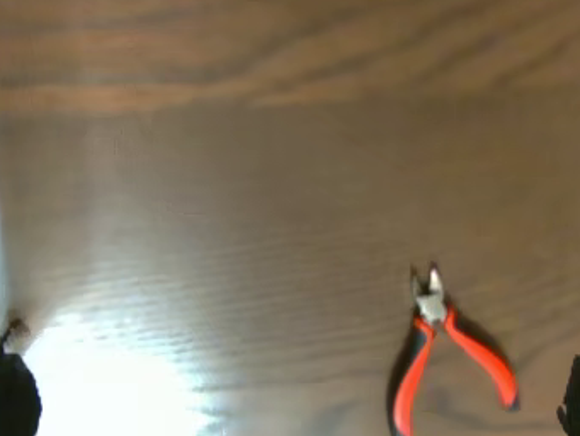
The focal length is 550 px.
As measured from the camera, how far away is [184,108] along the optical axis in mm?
297

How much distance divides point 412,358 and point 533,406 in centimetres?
9.3

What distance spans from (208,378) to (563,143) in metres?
0.254

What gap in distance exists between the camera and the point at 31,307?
0.303m

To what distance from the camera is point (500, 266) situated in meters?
0.337

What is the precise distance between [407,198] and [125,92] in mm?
169

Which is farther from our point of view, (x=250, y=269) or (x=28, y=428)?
(x=250, y=269)

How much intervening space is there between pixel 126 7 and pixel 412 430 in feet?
0.976

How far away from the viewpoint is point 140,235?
30.5cm

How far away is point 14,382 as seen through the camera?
90mm

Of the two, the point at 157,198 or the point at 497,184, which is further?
the point at 497,184

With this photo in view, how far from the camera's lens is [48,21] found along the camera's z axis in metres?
0.281

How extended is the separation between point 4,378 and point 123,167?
0.728 feet

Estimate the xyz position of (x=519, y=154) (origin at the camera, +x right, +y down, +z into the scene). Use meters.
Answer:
(0.138, -0.038, 0.327)

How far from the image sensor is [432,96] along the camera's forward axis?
1.032 feet

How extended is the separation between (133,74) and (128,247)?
0.308 feet

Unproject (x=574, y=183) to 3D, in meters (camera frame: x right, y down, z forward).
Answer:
(0.175, -0.022, 0.335)

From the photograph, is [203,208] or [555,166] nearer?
[203,208]

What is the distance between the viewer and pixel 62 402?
31.4cm

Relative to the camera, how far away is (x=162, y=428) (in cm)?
32.4

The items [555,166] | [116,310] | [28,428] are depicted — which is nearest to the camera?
[28,428]

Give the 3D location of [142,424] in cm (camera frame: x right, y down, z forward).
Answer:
(-8.5, 11.9, 32.2)

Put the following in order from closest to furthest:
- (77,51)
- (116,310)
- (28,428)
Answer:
1. (28,428)
2. (77,51)
3. (116,310)
